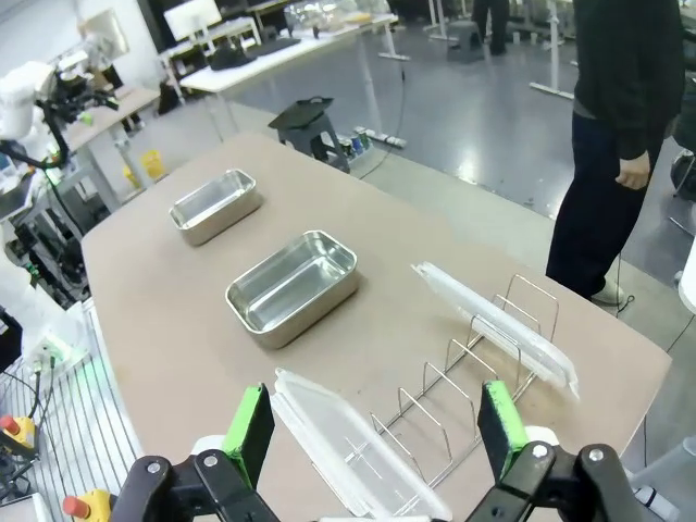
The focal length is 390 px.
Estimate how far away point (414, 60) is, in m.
3.867
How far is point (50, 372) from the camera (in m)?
0.759
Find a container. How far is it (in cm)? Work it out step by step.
Position in the image: (306, 280)
Edges: (244, 324), (348, 249)
Size in the image = √((348 − 244)² + (324 − 249)²) = 128 px
Real size ≈ 19.5 cm
Distance = focal length × real size / size in the image = 390 × 19.5 / 128 = 59.4 cm
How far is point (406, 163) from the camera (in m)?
2.469
